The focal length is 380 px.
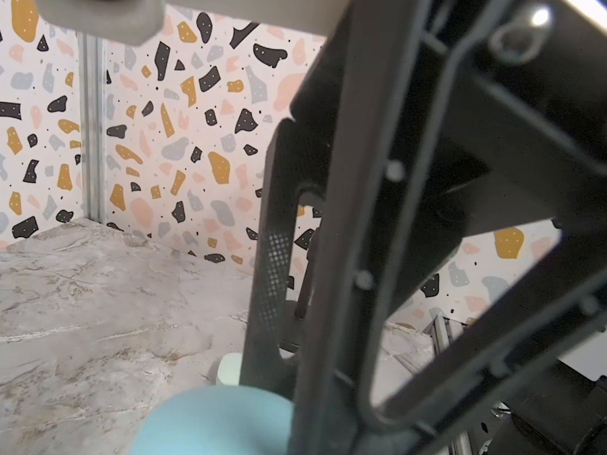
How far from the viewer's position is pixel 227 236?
0.773m

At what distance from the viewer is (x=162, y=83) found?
717mm

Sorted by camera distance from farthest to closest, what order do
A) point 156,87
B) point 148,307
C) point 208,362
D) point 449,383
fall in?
point 156,87 > point 148,307 > point 208,362 > point 449,383

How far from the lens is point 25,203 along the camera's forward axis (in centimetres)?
62.1

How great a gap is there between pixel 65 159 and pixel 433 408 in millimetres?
821

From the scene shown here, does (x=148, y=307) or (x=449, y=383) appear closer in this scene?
(x=449, y=383)

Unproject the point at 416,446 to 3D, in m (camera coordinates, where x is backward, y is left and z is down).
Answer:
(-0.064, -0.018, 0.034)

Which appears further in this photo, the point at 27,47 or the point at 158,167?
the point at 158,167

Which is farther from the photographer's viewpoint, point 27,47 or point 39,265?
point 27,47

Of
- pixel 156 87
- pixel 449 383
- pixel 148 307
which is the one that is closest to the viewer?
pixel 449 383

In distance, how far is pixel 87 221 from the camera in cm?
73.1

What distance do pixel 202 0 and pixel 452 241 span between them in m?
0.098

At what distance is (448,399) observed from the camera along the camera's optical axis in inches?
2.56

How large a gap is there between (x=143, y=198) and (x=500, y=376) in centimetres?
81.6

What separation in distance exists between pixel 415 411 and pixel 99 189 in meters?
0.864

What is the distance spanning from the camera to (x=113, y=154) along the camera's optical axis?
0.771 meters

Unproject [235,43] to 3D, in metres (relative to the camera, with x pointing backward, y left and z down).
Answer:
(-0.680, 0.122, -0.287)

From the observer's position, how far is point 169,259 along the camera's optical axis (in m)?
0.665

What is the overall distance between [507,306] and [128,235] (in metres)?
0.757

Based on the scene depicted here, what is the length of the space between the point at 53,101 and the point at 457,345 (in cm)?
78.9

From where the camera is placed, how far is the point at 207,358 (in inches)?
17.87

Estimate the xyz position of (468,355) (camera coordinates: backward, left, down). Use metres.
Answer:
(-0.066, -0.026, 0.020)

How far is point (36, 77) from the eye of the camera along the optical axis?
0.608 m
